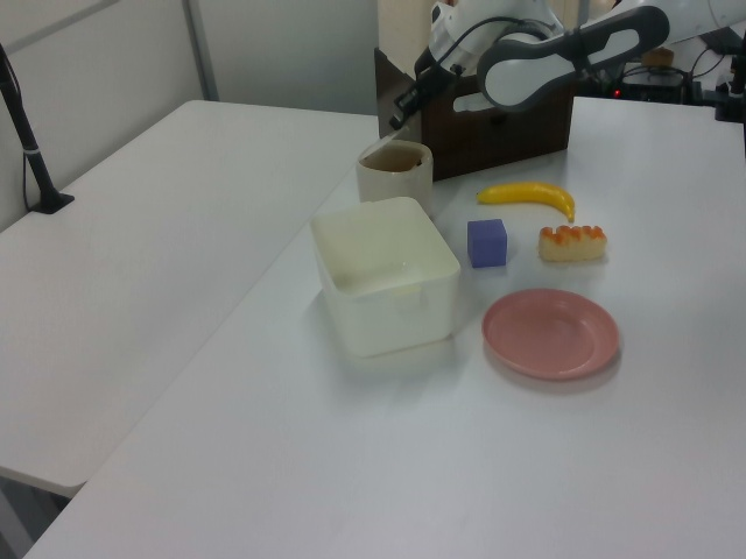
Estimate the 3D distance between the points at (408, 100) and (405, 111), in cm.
1.8
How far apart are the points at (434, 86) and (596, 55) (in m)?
0.294
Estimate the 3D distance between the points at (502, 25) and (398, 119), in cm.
27.7
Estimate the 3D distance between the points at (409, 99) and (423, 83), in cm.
3.7
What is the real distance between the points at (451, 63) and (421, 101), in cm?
11.2
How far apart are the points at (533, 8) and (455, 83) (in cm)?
18.2
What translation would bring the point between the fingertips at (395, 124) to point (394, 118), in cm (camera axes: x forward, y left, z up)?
-2.3, 0.3, 0.5
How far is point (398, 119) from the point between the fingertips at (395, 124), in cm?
2.7
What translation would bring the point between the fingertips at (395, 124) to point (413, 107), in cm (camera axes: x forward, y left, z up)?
-6.2, -2.8, 1.4
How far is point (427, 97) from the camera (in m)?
1.191
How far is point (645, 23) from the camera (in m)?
0.894
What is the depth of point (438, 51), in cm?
110.4
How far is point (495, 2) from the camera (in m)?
1.009
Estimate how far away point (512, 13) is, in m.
1.022
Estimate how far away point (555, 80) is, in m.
0.973
